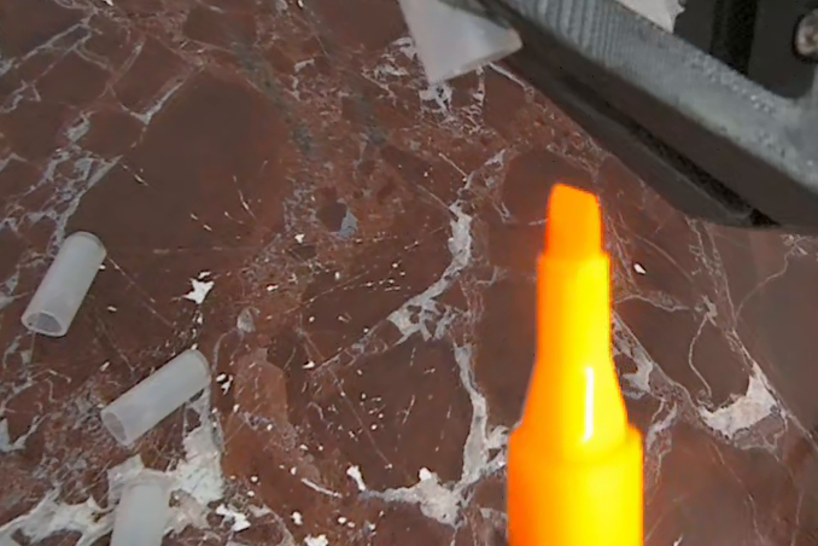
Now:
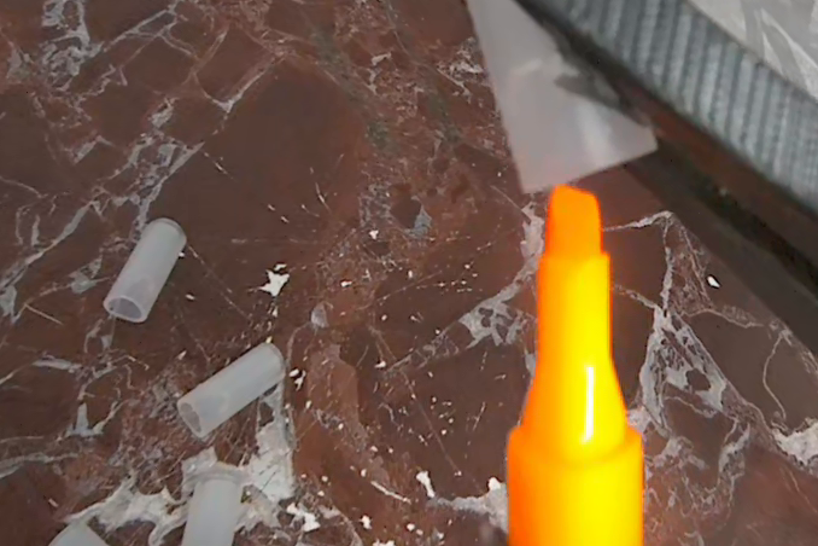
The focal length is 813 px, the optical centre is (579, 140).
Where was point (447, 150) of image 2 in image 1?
[372, 152]
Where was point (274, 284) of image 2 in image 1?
[198, 292]
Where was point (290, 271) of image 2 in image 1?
[214, 278]
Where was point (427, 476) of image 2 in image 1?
[358, 470]
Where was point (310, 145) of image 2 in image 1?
[233, 153]
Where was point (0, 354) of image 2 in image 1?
out of view
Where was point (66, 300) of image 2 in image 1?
out of view
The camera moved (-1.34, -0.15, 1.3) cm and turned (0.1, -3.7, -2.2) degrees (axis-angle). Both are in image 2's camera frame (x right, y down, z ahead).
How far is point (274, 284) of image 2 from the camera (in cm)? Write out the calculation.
Same point in image 1: (198, 292)
Lens distortion: small, but non-square pixels can throw off triangulation
Depth ~ 34.2 cm
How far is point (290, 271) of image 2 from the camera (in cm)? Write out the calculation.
Same point in image 1: (214, 278)
Lens distortion: small, but non-square pixels can throw off triangulation
Depth ~ 34.8 cm
